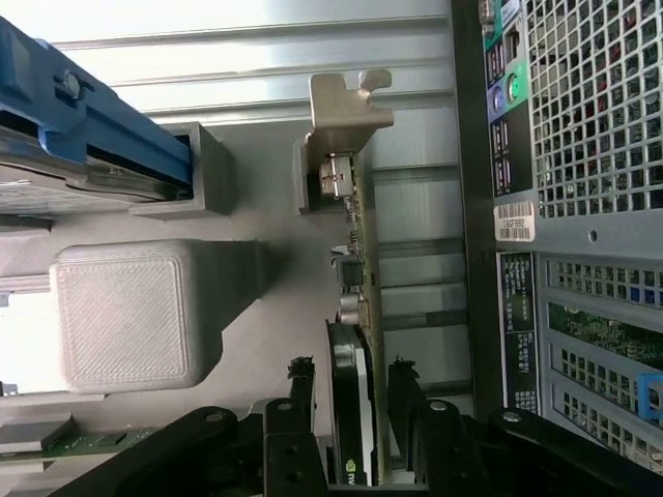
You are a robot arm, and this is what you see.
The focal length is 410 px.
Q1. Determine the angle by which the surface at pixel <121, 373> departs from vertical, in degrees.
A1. 81°

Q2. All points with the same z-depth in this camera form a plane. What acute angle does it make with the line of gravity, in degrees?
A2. 87°

